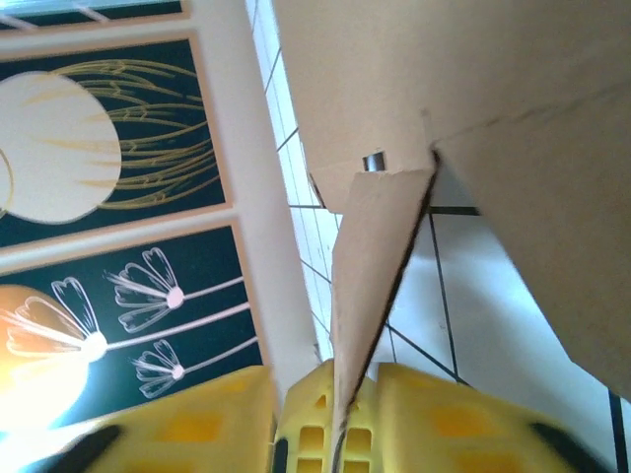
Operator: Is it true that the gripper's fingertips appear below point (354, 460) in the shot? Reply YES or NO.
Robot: NO
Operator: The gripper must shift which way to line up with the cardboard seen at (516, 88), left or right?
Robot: right
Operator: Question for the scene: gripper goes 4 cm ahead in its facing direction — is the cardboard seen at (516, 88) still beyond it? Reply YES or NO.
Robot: YES
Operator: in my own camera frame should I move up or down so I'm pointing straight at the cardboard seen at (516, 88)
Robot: up
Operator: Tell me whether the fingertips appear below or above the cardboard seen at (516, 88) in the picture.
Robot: below
